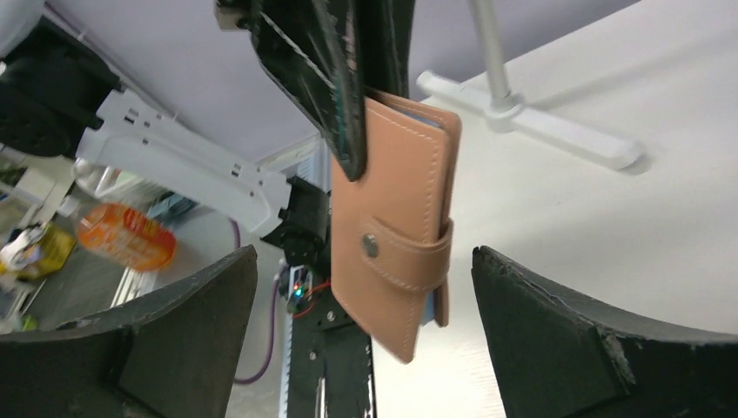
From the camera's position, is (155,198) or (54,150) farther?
(155,198)

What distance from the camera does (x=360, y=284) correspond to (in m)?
0.17

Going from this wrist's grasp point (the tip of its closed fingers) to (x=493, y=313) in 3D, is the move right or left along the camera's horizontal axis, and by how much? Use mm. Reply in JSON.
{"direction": "right", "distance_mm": 43}

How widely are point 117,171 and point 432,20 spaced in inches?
32.87

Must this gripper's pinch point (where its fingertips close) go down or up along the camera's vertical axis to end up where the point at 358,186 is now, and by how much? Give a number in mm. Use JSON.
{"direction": "up", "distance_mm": 27}

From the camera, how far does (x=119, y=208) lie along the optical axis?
0.68 metres

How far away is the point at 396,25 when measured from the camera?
0.470 ft

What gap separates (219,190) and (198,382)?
0.32m

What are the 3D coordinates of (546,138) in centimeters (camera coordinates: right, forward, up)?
(23.1, 48.1, 9.2)

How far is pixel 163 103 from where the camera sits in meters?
0.68

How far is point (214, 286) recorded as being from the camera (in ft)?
0.35

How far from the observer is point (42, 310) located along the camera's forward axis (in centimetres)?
270.7

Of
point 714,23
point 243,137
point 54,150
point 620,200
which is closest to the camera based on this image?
point 54,150

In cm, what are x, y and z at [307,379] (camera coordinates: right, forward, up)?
(-7.3, 45.9, -20.7)

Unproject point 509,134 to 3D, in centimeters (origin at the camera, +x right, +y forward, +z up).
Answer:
(19.9, 52.5, 10.6)

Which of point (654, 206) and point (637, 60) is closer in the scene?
point (654, 206)

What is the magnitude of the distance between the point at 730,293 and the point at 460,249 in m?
0.24

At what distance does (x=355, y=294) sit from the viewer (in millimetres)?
180

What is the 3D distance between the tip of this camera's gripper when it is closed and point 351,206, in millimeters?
25

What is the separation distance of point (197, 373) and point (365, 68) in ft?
0.41

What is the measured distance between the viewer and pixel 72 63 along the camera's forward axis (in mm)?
323

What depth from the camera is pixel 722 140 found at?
1.271ft

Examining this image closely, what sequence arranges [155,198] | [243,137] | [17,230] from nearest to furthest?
1. [243,137]
2. [155,198]
3. [17,230]

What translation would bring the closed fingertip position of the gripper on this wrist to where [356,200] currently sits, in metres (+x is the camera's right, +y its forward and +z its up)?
(-0.003, 0.012, 0.021)

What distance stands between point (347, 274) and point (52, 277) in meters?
3.72

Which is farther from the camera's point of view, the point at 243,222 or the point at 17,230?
the point at 17,230

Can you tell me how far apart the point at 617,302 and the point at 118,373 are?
40.6 centimetres
